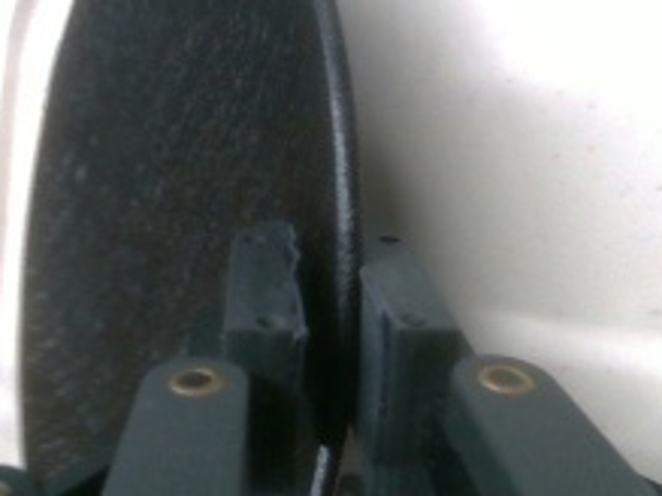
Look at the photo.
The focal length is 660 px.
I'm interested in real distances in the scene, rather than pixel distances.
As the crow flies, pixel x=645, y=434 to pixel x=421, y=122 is sixty-nine millimetres.
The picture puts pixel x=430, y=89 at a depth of one hundred thirty-six millimetres.
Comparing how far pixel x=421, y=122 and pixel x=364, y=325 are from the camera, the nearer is pixel x=364, y=325.
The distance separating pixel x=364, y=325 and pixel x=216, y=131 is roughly seventy millimetres.
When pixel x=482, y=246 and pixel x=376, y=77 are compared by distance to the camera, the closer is pixel x=482, y=246.
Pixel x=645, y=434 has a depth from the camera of one hundred six millimetres.
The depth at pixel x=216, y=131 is one hundred thirty-seven millimetres.
